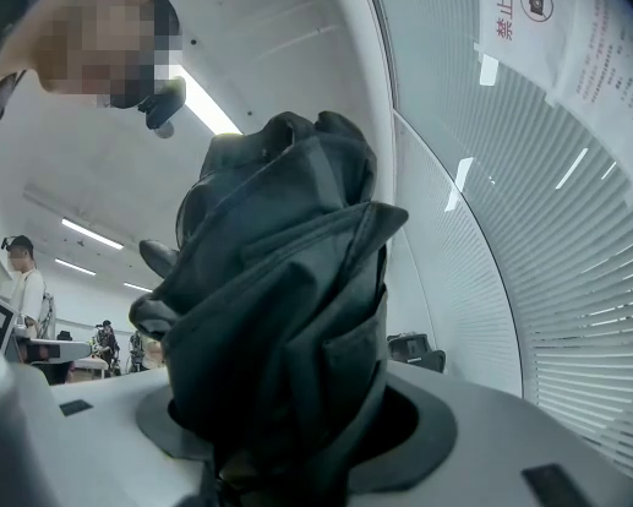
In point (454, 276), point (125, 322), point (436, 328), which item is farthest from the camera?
point (125, 322)

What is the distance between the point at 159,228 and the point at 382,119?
428.5cm

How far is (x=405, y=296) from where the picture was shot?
2503 mm

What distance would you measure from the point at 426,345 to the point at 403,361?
22.7cm

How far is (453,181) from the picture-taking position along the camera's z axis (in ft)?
2.249

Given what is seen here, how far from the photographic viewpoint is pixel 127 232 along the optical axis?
2893 mm

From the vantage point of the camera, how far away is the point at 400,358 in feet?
3.735

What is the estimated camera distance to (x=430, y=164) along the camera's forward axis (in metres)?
0.860

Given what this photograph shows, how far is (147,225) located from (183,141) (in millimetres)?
2262

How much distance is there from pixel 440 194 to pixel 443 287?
0.600 m

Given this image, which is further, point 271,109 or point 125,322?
point 125,322

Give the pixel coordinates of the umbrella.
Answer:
(279,314)

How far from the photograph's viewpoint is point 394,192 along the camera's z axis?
5.532 ft

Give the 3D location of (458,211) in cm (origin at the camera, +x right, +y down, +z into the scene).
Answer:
(63.8, -19.6, 73.4)

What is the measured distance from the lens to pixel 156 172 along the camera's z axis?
213.2 cm

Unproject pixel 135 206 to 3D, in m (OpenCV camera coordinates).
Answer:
(-3.331, -0.967, 2.479)

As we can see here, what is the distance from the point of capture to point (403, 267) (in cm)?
228.1

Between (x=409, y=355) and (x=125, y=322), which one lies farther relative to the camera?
(x=125, y=322)
